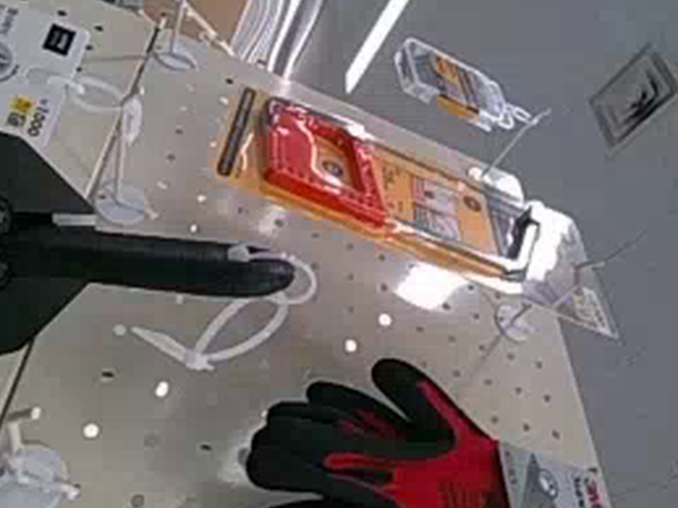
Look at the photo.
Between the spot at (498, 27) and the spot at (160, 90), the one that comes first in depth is the spot at (160, 90).
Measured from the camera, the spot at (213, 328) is 0.343 meters away.
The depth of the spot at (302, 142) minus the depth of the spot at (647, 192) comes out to -1.301 meters.
